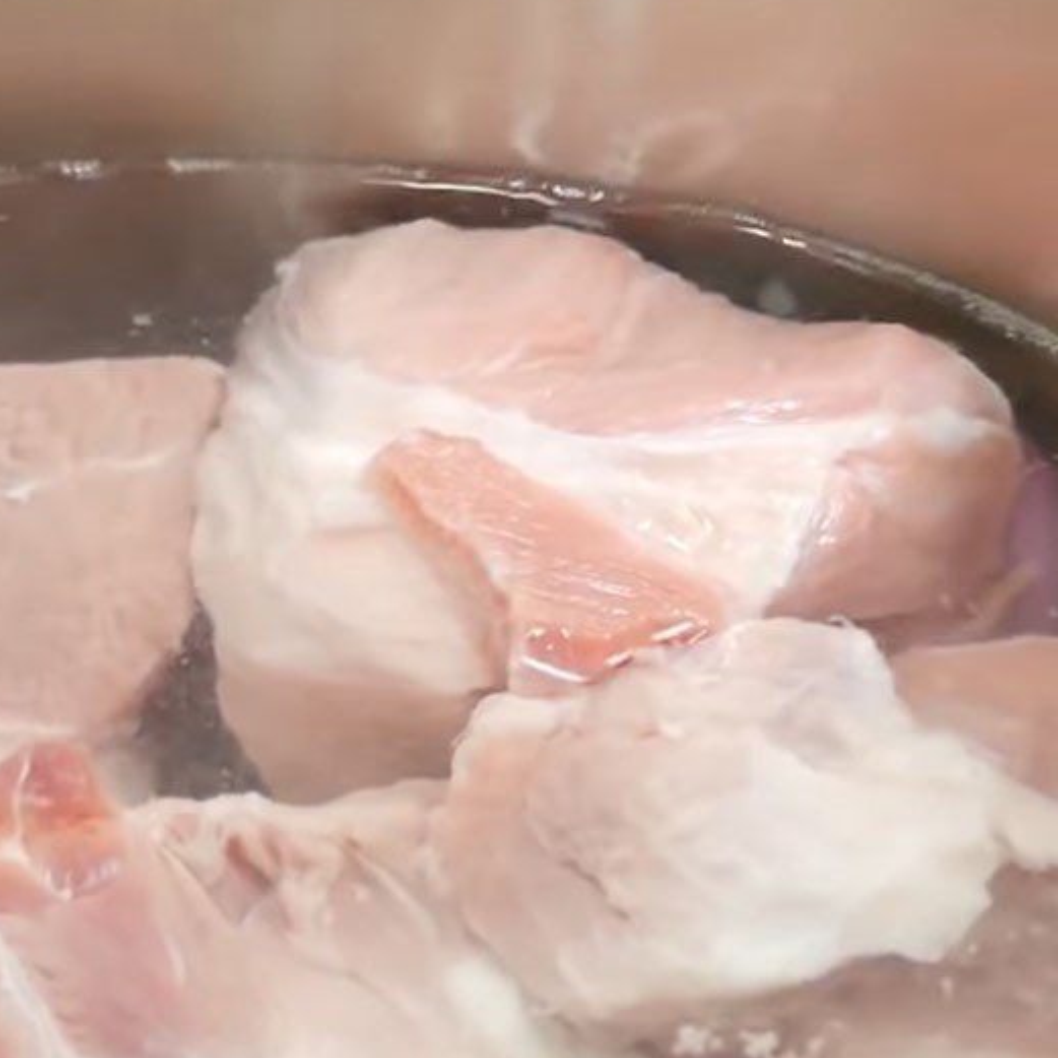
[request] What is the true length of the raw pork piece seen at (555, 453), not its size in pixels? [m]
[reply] 0.095 m.
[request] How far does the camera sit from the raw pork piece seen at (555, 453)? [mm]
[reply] 403 mm.
